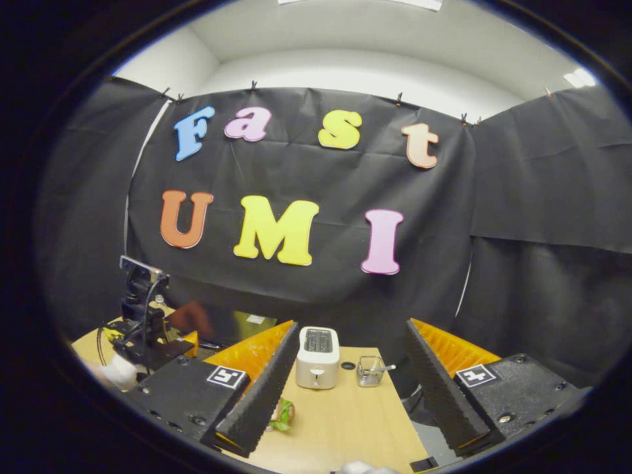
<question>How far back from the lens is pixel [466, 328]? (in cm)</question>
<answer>I'd say 68.6 cm.</answer>
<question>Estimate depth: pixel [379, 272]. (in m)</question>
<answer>0.845 m.</answer>
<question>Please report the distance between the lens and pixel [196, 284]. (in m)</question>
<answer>I'd estimate 0.886 m.</answer>
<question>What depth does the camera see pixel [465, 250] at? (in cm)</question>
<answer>81.5 cm, roughly.</answer>
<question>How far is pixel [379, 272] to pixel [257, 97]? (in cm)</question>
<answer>~123.2 cm</answer>
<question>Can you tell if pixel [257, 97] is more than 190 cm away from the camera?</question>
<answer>Nope.</answer>
